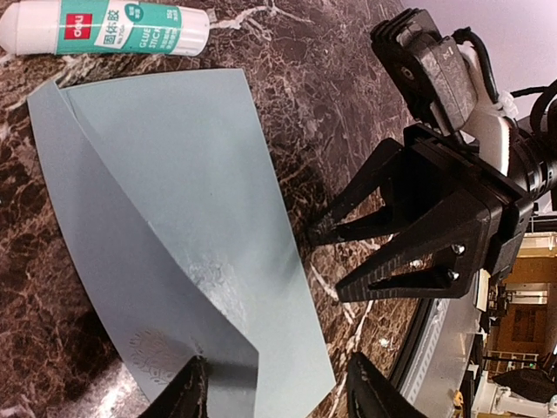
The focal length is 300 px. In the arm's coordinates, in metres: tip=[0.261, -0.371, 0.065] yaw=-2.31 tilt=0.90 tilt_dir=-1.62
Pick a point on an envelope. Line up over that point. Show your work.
Envelope: at (157, 165)
Going straight down, the gripper lands at: (203, 335)
Offset right in the image ≈ -0.023 m
Offset up in the image ≈ 0.077 m
Image right, in the arm's axes = (cos(yaw), sin(yaw)) = (cos(-2.31), sin(-2.31)) = (-0.674, -0.739)
Image up, in the arm's axes = (-sin(yaw), cos(yaw)) = (0.739, -0.674)
Move = offset right × image right + offset up × image up = -0.023 × (-0.674, -0.739) + 0.077 × (0.739, -0.674) = (0.072, -0.035) m
Goal = tip + move = (0.261, -0.371) + (0.072, -0.035) = (0.333, -0.406) m
Distance to move = √(0.072² + (-0.035)²) = 0.080 m
Lined up before moving (within 0.02 m)? 0.080 ≥ 0.02, so no
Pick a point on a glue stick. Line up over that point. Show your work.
Glue stick: at (103, 30)
Going straight down, the gripper lands at: (203, 335)
Offset right in the image ≈ -0.060 m
Offset up in the image ≈ 0.120 m
Image right, in the arm's axes = (cos(yaw), sin(yaw)) = (cos(-2.31), sin(-2.31)) = (-0.674, -0.739)
Image up, in the arm's axes = (-sin(yaw), cos(yaw)) = (0.739, -0.674)
Move = offset right × image right + offset up × image up = -0.060 × (-0.674, -0.739) + 0.120 × (0.739, -0.674) = (0.129, -0.037) m
Goal = tip + move = (0.261, -0.371) + (0.129, -0.037) = (0.390, -0.408) m
Distance to move = √(0.129² + (-0.037)²) = 0.134 m
Lined up before moving (within 0.02 m)? 0.134 ≥ 0.02, so no
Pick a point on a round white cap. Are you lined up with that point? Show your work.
Round white cap: at (196, 25)
Going straight down, the gripper lands at: (203, 335)
Offset right in the image ≈ -0.021 m
Offset up in the image ≈ 0.135 m
Image right, in the arm's axes = (cos(yaw), sin(yaw)) = (cos(-2.31), sin(-2.31)) = (-0.674, -0.739)
Image up, in the arm's axes = (-sin(yaw), cos(yaw)) = (0.739, -0.674)
Move = offset right × image right + offset up × image up = -0.021 × (-0.674, -0.739) + 0.135 × (0.739, -0.674) = (0.114, -0.075) m
Goal = tip + move = (0.261, -0.371) + (0.114, -0.075) = (0.375, -0.446) m
Distance to move = √(0.114² + (-0.075)²) = 0.136 m
Lined up (within 0.02 m)? 0.136 ≥ 0.02, so no
